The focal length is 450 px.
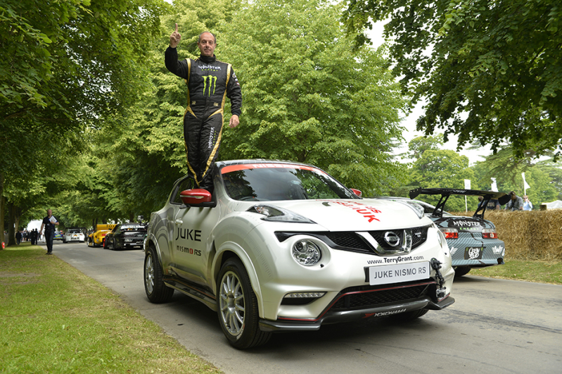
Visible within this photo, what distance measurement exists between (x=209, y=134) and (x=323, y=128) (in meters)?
14.2

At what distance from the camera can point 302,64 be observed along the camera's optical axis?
61.0 ft

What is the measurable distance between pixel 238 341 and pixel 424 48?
1233 centimetres

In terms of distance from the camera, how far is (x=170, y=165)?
83.6 ft

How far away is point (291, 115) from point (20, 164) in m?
11.2

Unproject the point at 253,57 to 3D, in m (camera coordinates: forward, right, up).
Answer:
(19.77, -1.22, 5.73)

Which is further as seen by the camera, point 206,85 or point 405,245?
point 206,85

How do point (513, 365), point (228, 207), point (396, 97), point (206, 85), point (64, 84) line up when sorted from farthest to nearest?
1. point (396, 97)
2. point (64, 84)
3. point (206, 85)
4. point (228, 207)
5. point (513, 365)

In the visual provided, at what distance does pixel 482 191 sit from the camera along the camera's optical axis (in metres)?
7.77

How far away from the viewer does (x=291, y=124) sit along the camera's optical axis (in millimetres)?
18266

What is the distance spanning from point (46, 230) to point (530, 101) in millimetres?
19685

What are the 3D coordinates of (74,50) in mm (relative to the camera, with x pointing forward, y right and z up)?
(12016, -5568, 3674)

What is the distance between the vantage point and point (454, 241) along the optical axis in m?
8.30

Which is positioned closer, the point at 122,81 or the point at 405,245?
the point at 405,245

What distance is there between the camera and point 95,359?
3594 mm

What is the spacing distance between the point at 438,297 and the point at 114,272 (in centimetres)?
939

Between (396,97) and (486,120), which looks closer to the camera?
(486,120)

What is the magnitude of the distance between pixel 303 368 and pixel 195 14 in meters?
26.0

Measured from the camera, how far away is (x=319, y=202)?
437cm

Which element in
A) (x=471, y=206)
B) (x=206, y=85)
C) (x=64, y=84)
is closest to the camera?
(x=206, y=85)

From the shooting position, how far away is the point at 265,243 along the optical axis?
12.2 ft

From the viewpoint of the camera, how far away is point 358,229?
372cm

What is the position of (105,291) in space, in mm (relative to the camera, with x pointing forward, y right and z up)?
(7527, -2966, -1768)
